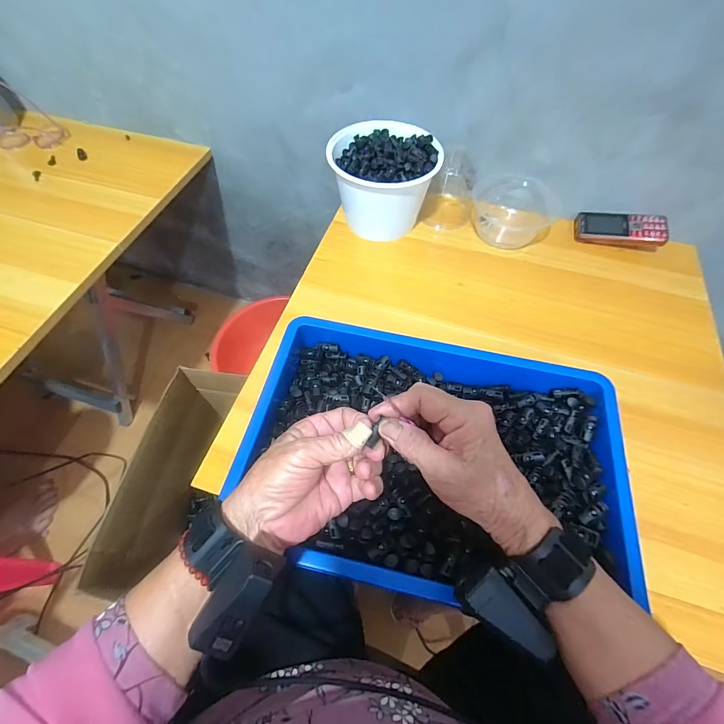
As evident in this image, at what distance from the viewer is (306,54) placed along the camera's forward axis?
53.8 cm

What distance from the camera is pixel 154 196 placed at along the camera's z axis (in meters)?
0.649

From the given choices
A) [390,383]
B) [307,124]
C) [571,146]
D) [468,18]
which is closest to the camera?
[390,383]

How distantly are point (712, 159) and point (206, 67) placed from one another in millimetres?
802

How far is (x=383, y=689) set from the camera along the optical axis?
1.077ft

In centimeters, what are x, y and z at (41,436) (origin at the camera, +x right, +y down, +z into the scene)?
(-84.0, 19.5, 91.7)

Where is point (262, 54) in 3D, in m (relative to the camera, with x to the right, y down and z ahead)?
(-0.158, -0.489, 0.557)

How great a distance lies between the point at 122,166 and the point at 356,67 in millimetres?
477

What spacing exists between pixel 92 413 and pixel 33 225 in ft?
1.750

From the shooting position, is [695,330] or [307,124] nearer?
[695,330]

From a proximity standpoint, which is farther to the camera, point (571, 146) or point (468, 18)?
point (571, 146)

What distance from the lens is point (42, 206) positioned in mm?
614

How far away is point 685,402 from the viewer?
44.5 cm

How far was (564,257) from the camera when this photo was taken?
22.61 inches

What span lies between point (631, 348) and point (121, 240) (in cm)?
79.7

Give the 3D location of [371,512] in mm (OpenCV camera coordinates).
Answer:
(9, 138, 322)

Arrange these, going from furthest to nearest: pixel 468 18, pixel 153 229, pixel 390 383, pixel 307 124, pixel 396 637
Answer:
1. pixel 153 229
2. pixel 396 637
3. pixel 307 124
4. pixel 468 18
5. pixel 390 383

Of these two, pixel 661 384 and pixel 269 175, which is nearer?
pixel 661 384

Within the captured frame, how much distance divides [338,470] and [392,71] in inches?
22.60

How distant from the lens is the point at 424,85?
518 millimetres

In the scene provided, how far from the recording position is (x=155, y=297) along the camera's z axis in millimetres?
1217

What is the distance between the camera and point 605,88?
0.463m

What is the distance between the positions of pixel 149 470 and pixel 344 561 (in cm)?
50.1
